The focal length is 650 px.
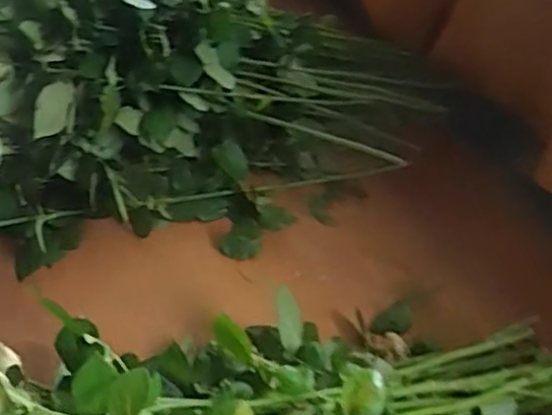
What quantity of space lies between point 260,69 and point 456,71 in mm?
339

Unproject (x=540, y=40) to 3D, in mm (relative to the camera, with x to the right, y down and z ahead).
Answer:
(380, -252, 1024)

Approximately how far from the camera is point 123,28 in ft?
2.79

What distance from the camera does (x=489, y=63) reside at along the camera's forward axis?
1.08 meters

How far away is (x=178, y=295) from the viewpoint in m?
0.83

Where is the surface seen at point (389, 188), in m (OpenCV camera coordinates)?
(0.162, -0.034, 1.033)

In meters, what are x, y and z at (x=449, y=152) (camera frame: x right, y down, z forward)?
(0.257, -0.090, 1.068)

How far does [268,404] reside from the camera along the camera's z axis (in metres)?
0.59

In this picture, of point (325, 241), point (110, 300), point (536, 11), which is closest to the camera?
point (110, 300)

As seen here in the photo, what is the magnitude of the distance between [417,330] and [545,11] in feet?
1.67

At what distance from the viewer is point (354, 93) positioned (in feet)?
3.40

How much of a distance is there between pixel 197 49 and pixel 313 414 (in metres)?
0.50

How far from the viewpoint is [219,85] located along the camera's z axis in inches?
35.74

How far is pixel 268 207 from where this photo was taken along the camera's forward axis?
93.8 centimetres

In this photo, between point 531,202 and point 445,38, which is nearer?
point 531,202

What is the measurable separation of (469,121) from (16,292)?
2.367ft

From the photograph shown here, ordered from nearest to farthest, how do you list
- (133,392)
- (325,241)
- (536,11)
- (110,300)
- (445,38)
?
(133,392), (110,300), (325,241), (536,11), (445,38)

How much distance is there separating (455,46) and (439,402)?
0.63 meters

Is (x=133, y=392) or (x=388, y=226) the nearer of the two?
(x=133, y=392)

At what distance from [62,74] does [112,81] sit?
0.07m

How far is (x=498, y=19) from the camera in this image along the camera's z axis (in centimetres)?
106.0

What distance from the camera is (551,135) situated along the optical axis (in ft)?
3.34

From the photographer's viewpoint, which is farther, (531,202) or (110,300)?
(531,202)
